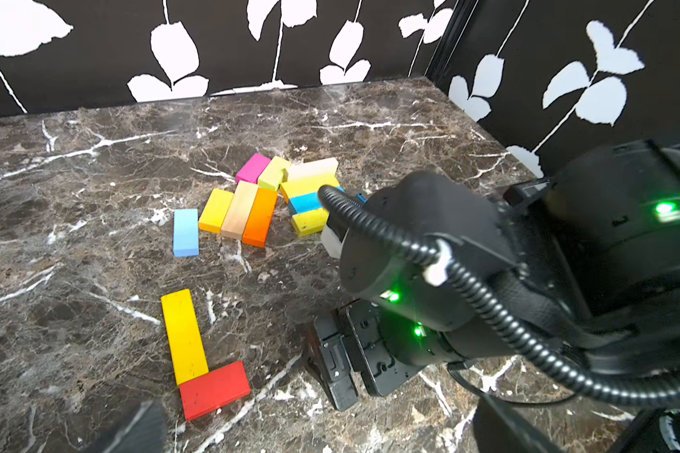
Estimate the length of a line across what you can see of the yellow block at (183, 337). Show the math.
Real size: about 8.8 cm
Endpoints: (174, 292), (192, 378)
Apparent size = sqrt((192 - 174)^2 + (378 - 292)^2) = 88 px
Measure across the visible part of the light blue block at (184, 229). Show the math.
Real size: about 6.2 cm
Endpoints: (184, 209), (186, 256)
Apparent size = sqrt((186 - 184)^2 + (256 - 209)^2) = 47 px
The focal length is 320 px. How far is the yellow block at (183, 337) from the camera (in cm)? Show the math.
Distance = focal length * real size / apparent size = 320 * 8.8 / 88 = 32.0 cm
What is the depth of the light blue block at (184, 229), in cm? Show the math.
Distance = focal length * real size / apparent size = 320 * 6.2 / 47 = 42.2 cm
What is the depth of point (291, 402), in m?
0.320
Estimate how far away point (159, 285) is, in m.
0.368
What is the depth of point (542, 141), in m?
0.710
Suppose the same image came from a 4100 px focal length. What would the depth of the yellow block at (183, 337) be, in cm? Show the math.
Distance = focal length * real size / apparent size = 4100 * 8.8 / 88 = 410.0 cm
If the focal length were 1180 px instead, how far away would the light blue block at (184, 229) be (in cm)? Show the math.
Distance = focal length * real size / apparent size = 1180 * 6.2 / 47 = 155.7 cm
